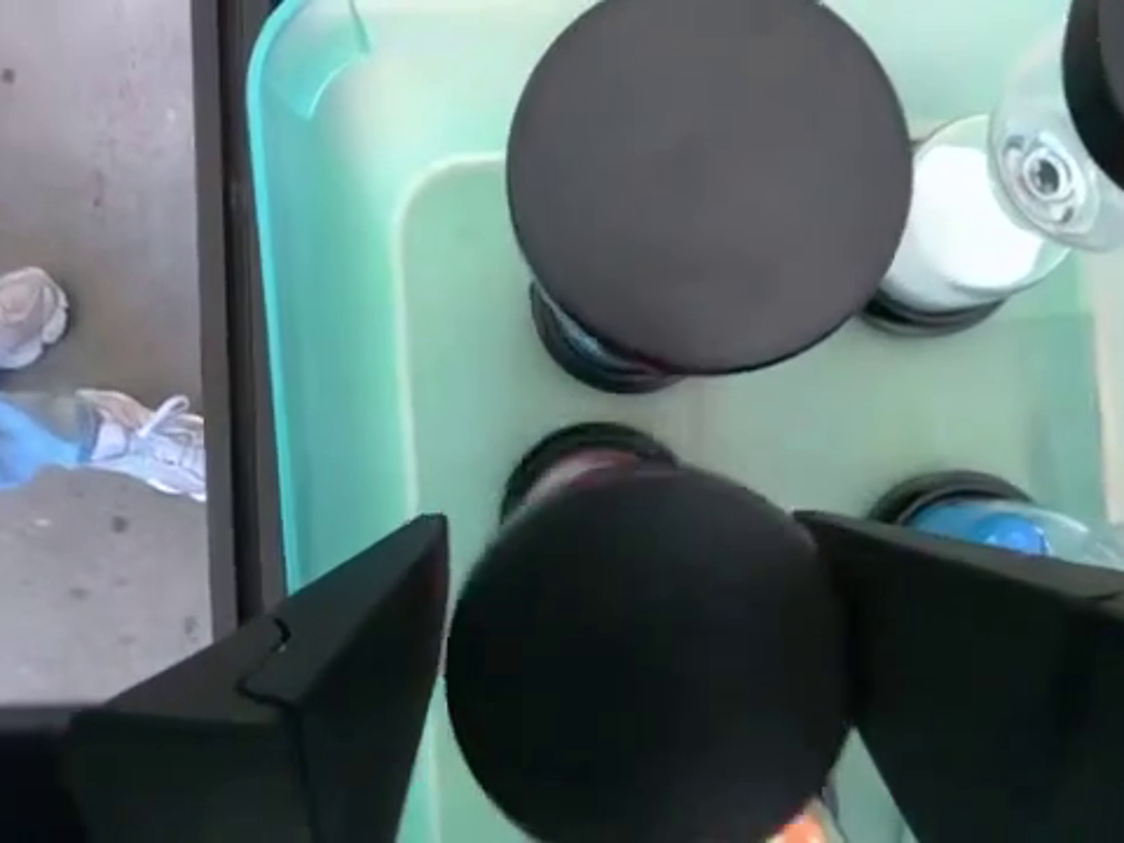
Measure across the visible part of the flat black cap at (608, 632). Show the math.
Real size ≈ 4.3 cm
Opposite edges: (450, 632), (841, 632)
Apparent size = 841 - 450 = 391 px
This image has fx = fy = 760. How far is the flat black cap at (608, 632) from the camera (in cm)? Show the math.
Distance = focal length · real size / apparent size = 760 · 4.3 / 391 = 8.4 cm
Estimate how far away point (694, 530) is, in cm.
8.3
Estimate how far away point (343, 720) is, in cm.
6.8
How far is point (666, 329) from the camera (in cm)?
8.5
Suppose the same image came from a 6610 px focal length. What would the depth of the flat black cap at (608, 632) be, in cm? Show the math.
Distance = focal length · real size / apparent size = 6610 · 4.3 / 391 = 72.7 cm
